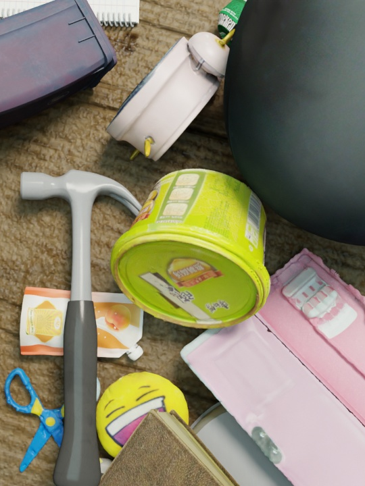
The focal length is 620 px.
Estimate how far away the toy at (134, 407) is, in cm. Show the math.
Edge pixels: (97, 433), (183, 394)
True size ~ 9.6 cm
Size in pixels = sqrt((183 - 97)**2 + (433 - 394)**2) = 94 px
Depth = focal length * true size / size in pixels = 620 * 9.6 / 94 = 63.3 cm
